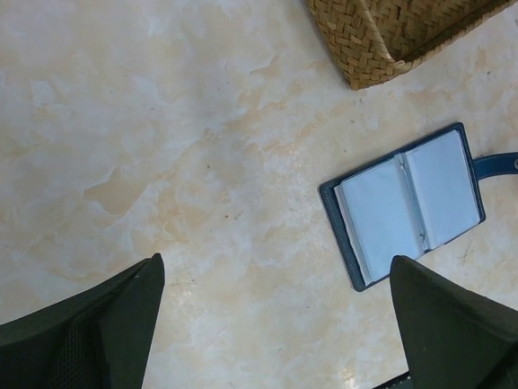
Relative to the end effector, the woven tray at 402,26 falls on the right.
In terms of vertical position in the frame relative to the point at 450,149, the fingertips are further down.
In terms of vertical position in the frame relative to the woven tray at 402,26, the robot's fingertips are further down.
